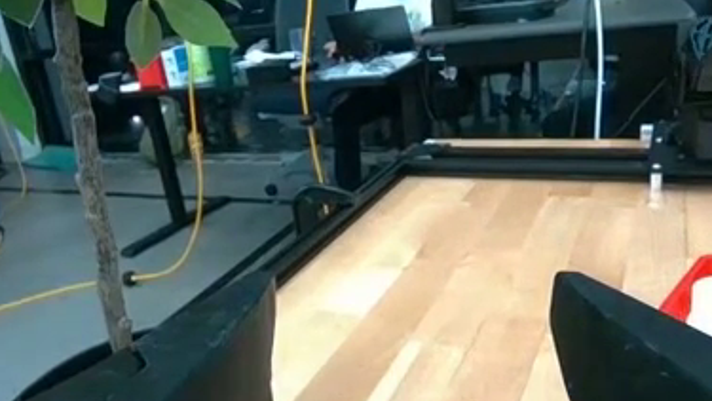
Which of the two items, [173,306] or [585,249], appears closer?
[585,249]

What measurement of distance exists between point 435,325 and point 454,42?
2.584 feet

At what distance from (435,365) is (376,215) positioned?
29.2cm

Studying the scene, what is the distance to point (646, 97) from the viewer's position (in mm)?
1024

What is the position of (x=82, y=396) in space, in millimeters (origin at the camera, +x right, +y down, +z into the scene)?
(-29, 21, 65)

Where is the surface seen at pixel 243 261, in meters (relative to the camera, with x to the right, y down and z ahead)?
(-0.507, 0.276, 2.794)

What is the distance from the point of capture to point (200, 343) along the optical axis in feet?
0.256

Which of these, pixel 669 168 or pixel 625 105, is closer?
pixel 669 168

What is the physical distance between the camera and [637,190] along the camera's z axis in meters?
0.674

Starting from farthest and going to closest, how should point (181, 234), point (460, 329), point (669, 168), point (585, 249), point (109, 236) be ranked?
point (181, 234), point (669, 168), point (585, 249), point (460, 329), point (109, 236)

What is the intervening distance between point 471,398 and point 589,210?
33.0cm

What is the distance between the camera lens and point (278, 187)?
3541 mm

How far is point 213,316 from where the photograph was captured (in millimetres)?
87

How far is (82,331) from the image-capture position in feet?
7.523

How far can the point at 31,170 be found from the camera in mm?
4001

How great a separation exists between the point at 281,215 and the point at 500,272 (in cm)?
277.3

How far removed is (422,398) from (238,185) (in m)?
3.313

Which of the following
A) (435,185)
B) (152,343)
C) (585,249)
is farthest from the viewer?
(435,185)

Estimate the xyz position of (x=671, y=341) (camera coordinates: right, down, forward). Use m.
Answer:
(0.039, 0.017, 0.075)

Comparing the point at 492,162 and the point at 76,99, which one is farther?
the point at 492,162

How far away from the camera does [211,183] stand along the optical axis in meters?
3.683

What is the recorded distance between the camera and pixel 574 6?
1.148 metres

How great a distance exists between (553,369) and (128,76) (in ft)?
7.998
